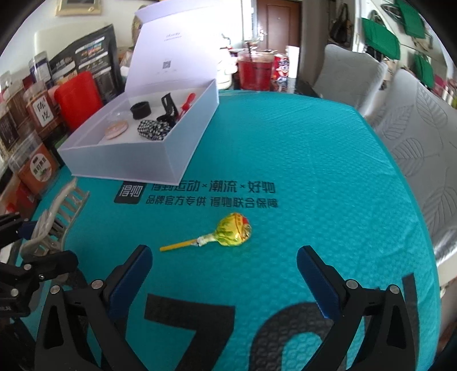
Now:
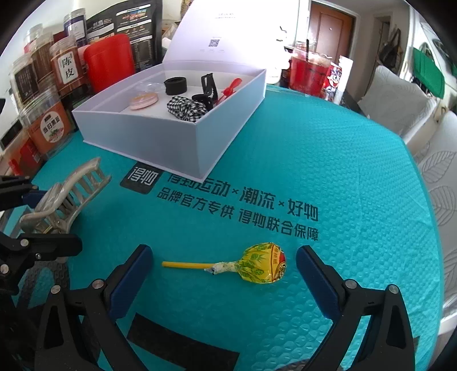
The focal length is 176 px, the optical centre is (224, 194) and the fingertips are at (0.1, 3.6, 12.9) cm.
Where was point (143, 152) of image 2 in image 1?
[127, 172]
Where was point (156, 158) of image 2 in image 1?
[138, 175]
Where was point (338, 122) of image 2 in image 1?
[287, 109]
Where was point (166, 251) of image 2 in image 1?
[161, 240]
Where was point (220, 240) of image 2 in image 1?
[199, 222]
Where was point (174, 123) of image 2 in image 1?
[146, 144]
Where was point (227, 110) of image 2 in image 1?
[188, 122]
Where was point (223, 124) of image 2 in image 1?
[186, 135]
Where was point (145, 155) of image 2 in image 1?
[128, 174]
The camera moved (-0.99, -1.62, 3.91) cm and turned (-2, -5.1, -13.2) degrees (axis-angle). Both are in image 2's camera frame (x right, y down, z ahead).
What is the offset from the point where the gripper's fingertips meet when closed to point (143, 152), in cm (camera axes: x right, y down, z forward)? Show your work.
Same point in image 1: (127, 172)
Lens distortion: too large to triangulate
Estimated depth ≈ 15.5 cm
Right of the camera ≈ -7.9 cm
Down from the camera ≈ -4.1 cm
Offset = (right, down, depth) − fingertips = (-7.9, -4.1, 15.5) − (0.1, 3.6, 12.9) = (-8.0, -7.7, 2.6) cm
Between the fingers? no
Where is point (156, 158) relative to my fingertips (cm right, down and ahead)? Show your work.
Same point in image 1: (138, 175)
Lens distortion: small
Without the rotation = (138, 175) rotated by (2, 5.1, 13.2) degrees = (163, 153)
Parallax in x = 163 − 156 = 7 px, too small to triangulate
Estimated depth ≈ 15.3 cm
Right of the camera ≈ -6.4 cm
Down from the camera ≈ -3.4 cm
Offset = (right, down, depth) − fingertips = (-6.4, -3.4, 15.3) − (0.1, 3.6, 12.9) = (-6.5, -7.0, 2.4) cm
Between the fingers? no
